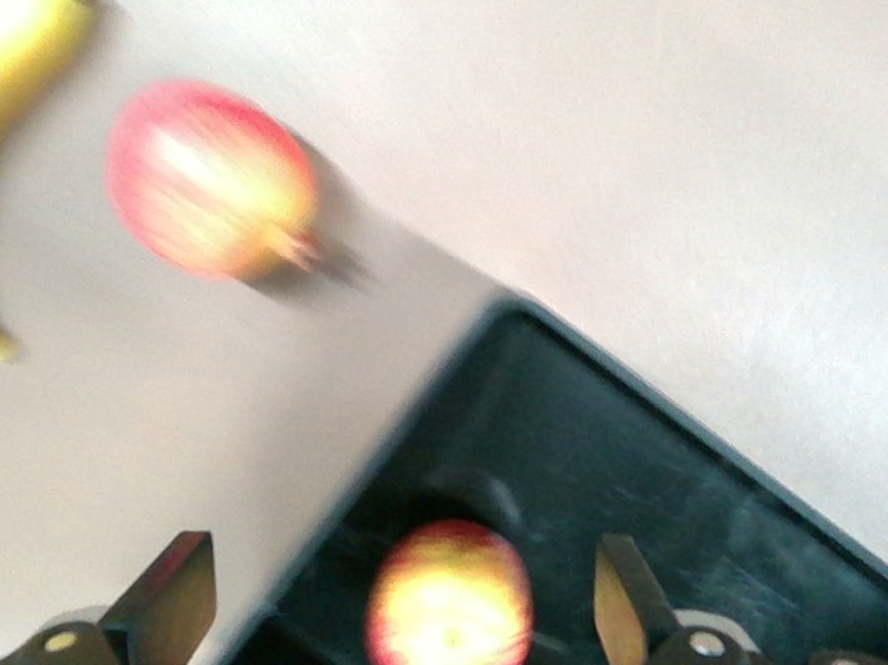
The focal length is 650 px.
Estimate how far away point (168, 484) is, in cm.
34.8
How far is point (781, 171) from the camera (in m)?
0.30
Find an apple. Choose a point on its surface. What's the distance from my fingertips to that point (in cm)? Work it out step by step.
Where the fingertips would meet: at (405, 569), depth ≈ 16.4 cm
Apple: at (449, 610), depth ≈ 27.3 cm
Ahead = object depth − fingertip depth = 27.3 − 16.4 = 10.9 cm
Right of the fingertips ≈ 1.2 cm
Down from the fingertips ≈ 5.9 cm
Distance = √(ahead² + right² + down²) = √(10.9² + 1.2² + 5.9²) = 12.5 cm
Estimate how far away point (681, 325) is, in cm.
31.3
